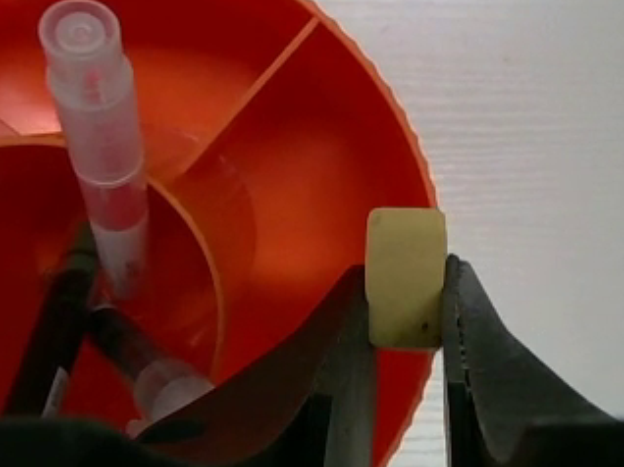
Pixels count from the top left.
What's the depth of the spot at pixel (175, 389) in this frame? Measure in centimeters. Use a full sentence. From the lens, the spot at pixel (175, 389) is about 13.6 centimeters away.
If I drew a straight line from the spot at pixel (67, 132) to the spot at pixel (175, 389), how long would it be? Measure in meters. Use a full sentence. Between the spot at pixel (67, 132) and the spot at pixel (175, 389), the distance is 0.049 meters.
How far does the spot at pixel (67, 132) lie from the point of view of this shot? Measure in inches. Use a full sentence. The depth of the spot at pixel (67, 132) is 4.3 inches.
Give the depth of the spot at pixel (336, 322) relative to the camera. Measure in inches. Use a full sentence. The camera sees the spot at pixel (336, 322) at a depth of 4.4 inches.
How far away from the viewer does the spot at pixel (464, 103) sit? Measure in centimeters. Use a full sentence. The range from the camera to the spot at pixel (464, 103) is 25.4 centimeters.
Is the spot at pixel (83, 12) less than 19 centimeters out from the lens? Yes.
